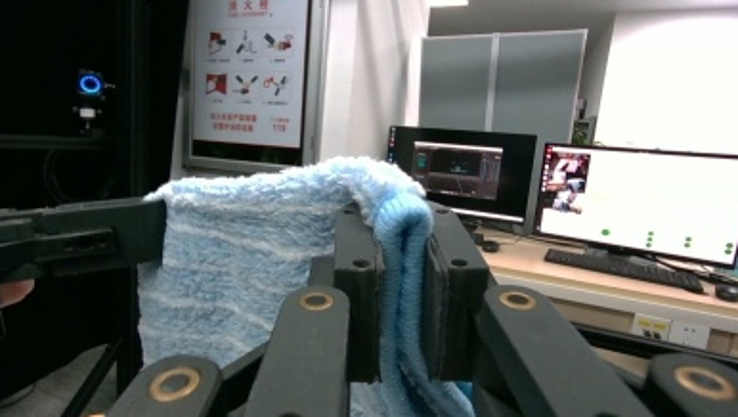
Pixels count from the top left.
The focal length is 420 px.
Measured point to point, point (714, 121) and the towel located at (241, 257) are 3.7 meters apart.
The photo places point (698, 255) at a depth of 1.4 meters.
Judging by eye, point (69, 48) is 1.3 meters from the camera.
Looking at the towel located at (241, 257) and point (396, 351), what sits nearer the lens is point (396, 351).
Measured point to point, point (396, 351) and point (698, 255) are 1.7 meters apart.
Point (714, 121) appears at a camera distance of 2.9 meters.
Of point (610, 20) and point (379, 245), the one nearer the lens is point (379, 245).
